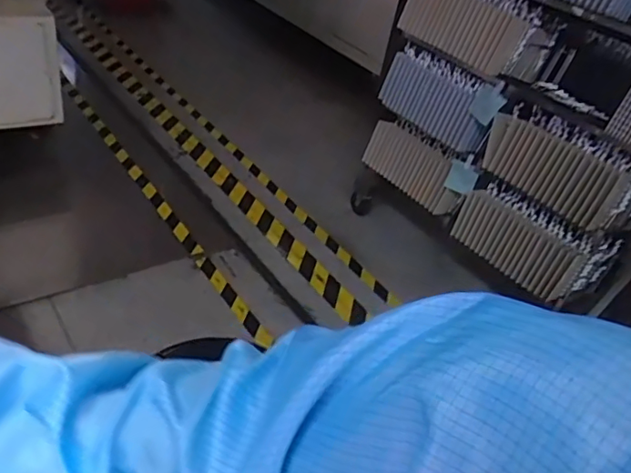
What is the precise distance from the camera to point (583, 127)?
1268 millimetres

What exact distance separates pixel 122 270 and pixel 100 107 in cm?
71.0

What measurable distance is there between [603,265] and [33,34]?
5.593 ft

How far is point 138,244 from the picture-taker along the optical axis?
1904 millimetres

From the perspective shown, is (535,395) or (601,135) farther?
(601,135)

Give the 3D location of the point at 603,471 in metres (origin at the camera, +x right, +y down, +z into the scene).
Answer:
(0.101, 0.083, 0.189)

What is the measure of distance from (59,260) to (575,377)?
1.913 metres

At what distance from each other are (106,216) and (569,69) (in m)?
1.547

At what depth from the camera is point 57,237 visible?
1.852 meters

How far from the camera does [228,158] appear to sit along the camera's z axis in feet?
6.983

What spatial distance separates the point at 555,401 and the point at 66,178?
2.039 meters

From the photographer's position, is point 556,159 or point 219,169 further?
point 219,169

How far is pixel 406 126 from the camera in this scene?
1656 mm

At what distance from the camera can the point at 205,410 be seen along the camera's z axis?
0.390 m

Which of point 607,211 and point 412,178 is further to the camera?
point 412,178

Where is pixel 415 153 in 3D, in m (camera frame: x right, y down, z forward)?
(0.307, -0.255, 1.661)

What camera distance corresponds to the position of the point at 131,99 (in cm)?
226.0

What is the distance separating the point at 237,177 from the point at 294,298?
63.3 cm

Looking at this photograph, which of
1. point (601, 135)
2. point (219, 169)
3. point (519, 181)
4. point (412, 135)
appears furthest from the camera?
point (219, 169)

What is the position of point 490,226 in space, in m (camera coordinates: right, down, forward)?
(0.474, -0.028, 1.465)

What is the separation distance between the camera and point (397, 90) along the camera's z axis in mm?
1557

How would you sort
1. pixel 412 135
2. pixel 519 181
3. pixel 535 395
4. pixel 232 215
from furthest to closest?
pixel 232 215
pixel 412 135
pixel 519 181
pixel 535 395

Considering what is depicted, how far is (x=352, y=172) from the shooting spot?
2.057 meters
